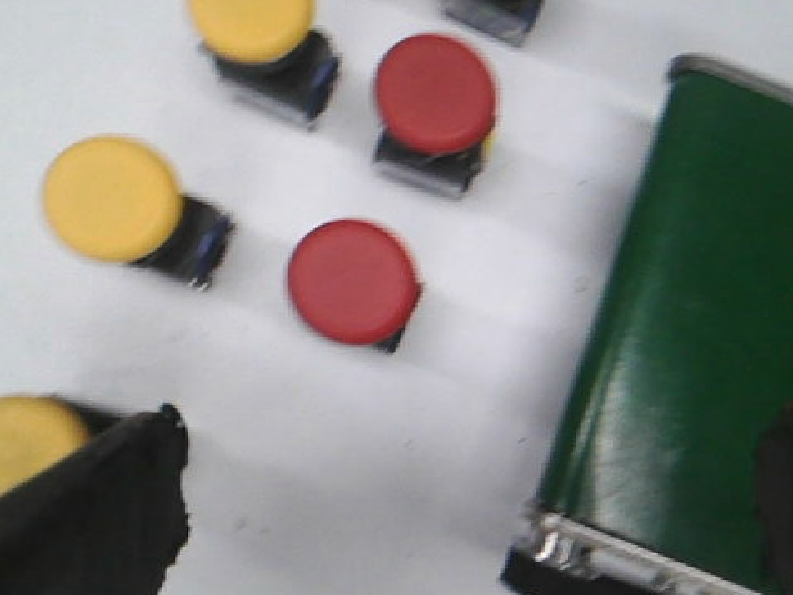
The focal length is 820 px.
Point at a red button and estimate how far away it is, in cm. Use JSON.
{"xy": [435, 90], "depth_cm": 24.9}
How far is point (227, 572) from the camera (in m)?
0.29
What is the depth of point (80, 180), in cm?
23.4
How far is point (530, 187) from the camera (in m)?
0.32
